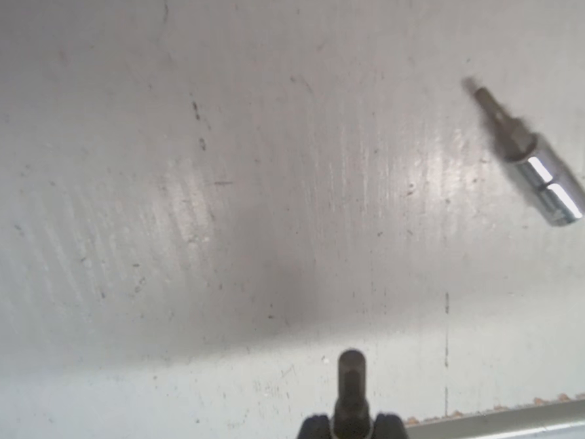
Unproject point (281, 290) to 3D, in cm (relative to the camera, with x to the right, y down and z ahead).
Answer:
(-0.2, 1.7, 12.1)

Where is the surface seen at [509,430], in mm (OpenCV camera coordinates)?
(70, 63, 147)

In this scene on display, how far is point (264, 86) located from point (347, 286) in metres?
0.055

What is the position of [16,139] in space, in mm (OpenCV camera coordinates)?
(-62, -17, 101)

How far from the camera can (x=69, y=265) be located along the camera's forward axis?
11.5 cm

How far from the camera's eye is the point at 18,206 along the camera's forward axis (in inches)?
4.25

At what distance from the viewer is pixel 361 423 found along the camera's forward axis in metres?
0.099

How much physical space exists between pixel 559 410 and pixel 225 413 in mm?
107

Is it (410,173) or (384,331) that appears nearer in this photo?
(410,173)

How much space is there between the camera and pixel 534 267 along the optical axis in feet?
0.393

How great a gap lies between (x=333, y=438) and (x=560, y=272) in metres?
0.075

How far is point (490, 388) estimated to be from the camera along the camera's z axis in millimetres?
139

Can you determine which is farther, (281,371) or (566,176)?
(281,371)

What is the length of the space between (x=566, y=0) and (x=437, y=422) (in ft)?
0.388

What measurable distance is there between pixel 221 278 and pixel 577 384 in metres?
0.115

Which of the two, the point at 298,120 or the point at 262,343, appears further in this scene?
the point at 262,343

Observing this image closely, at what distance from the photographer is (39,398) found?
13.5 centimetres

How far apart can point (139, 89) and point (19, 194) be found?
0.038m

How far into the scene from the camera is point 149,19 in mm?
90

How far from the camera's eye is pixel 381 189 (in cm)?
10.8

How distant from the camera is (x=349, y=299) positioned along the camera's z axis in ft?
0.402
